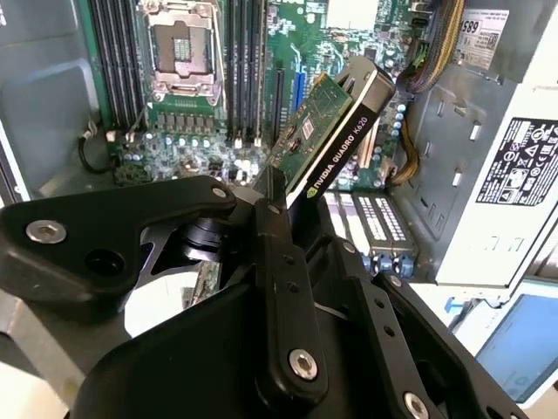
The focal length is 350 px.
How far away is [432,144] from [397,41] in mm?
106

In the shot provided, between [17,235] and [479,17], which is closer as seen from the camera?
[17,235]

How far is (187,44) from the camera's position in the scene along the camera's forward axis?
32.7 centimetres

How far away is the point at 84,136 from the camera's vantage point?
0.340 meters

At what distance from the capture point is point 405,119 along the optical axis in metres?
0.370

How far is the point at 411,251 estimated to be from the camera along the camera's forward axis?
0.326m

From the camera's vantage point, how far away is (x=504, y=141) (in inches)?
9.11

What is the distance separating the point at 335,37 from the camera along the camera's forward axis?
12.89 inches

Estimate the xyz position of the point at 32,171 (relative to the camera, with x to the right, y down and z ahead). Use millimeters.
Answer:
(-181, -27, 252)

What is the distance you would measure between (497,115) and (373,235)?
15.1 centimetres

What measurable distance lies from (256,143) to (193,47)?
0.109 meters

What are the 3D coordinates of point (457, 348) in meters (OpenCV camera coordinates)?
(0.047, 0.036, 0.089)

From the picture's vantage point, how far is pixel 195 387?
59mm

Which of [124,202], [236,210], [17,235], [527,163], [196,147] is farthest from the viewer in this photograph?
[196,147]

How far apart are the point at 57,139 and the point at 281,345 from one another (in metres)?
0.306

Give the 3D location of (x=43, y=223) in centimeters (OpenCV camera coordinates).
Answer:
(-4.7, 0.3, 6.8)

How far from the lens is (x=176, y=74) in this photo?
0.339 meters

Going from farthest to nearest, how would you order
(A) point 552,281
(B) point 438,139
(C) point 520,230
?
(A) point 552,281 > (B) point 438,139 > (C) point 520,230

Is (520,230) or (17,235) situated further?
(520,230)

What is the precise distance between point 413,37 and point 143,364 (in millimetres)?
359

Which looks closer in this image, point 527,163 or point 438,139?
point 527,163

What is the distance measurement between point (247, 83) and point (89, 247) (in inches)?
12.11

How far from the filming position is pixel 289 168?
0.491 ft
